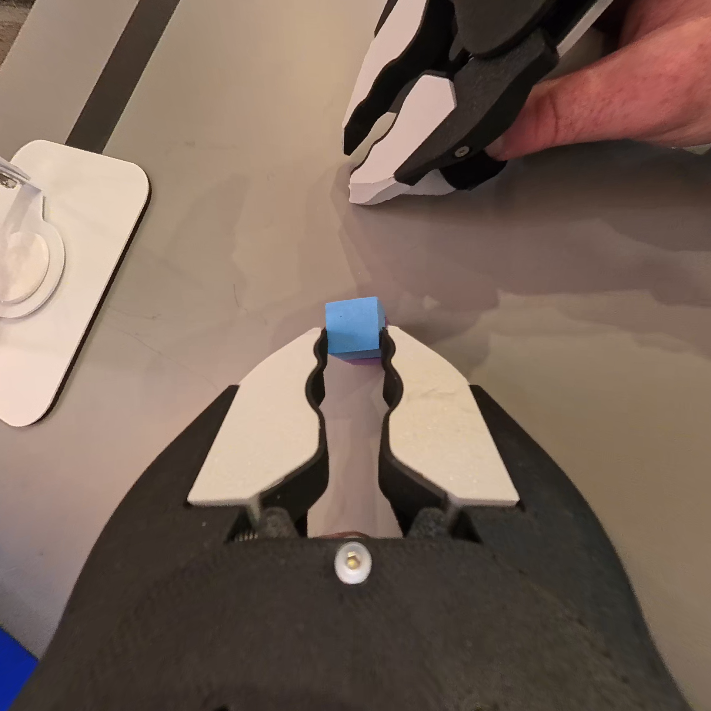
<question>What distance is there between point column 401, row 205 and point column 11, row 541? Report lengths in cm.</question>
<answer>36.7 centimetres or so.</answer>
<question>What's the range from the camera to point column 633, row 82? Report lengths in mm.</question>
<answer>Roughly 111 millimetres from the viewpoint.</answer>
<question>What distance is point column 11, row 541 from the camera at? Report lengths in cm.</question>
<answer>21.8 centimetres.</answer>
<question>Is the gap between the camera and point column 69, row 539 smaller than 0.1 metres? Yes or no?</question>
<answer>No.</answer>
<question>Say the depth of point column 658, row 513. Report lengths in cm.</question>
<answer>14.6 centimetres, roughly.</answer>
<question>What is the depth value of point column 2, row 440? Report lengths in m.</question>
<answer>0.234 metres.</answer>
